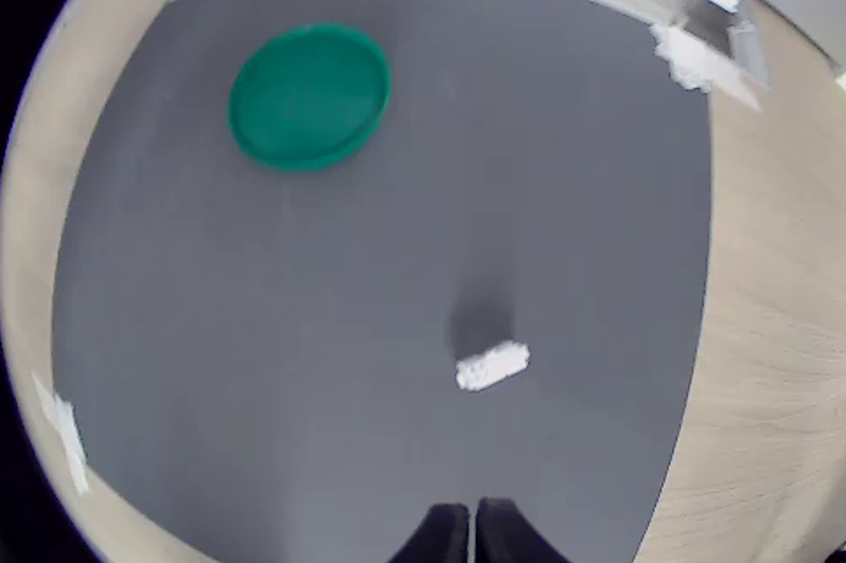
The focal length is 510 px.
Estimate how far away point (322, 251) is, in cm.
20.9
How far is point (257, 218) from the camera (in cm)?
20.5
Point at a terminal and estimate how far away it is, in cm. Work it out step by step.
Position in the image: (494, 365)
Edges: (456, 381), (528, 350)
Span in pixels = √((528 - 456)² + (381 - 350)²) = 78 px
Actual span ≈ 3.5 cm
Distance = focal length × actual span / span in pixels = 510 × 3.5 / 78 = 22.9 cm
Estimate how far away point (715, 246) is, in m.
0.256
